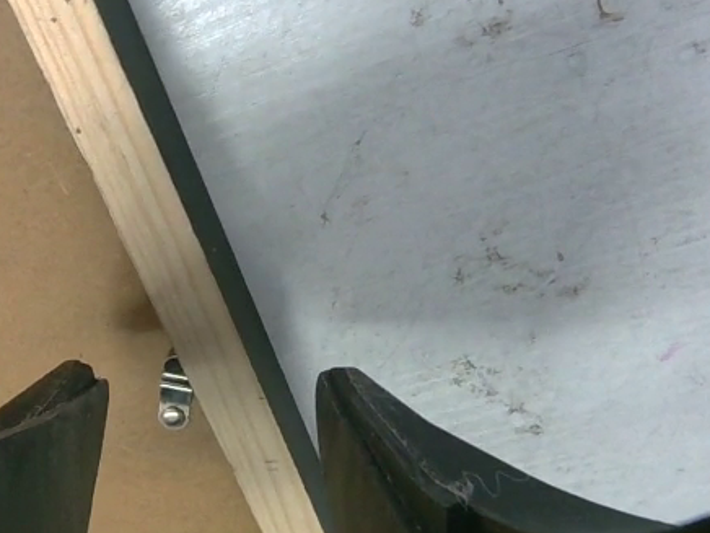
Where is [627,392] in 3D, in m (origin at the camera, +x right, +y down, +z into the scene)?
(0.062, 0.029, 0.178)

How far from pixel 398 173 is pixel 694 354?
3.15 inches

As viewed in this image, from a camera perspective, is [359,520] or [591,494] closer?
[359,520]

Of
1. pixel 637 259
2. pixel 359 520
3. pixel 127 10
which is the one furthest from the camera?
pixel 637 259

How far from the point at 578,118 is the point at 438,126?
2.7 centimetres

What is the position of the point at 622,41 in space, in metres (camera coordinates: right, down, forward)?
(0.049, -0.042, 0.145)

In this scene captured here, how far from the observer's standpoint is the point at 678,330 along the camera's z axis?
171mm

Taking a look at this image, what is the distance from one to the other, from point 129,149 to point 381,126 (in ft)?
0.17

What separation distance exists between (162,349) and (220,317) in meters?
0.02

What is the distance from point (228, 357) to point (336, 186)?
0.150 feet

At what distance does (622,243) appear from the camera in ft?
0.53

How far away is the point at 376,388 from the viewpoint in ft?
0.42

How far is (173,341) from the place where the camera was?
158 mm

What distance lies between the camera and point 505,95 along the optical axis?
0.15 metres

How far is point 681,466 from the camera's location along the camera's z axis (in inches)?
7.39

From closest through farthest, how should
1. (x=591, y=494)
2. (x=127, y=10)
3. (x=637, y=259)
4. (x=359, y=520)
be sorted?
(x=359, y=520) → (x=127, y=10) → (x=637, y=259) → (x=591, y=494)

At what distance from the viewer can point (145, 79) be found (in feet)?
0.46

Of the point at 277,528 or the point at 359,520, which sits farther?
the point at 277,528

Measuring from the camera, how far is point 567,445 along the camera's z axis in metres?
0.18

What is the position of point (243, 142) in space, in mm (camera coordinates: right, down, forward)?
(-24, -26, 149)

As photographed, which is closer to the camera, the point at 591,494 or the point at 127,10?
the point at 127,10

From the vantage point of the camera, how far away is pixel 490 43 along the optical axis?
5.65 inches

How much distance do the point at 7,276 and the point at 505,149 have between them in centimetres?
11.3
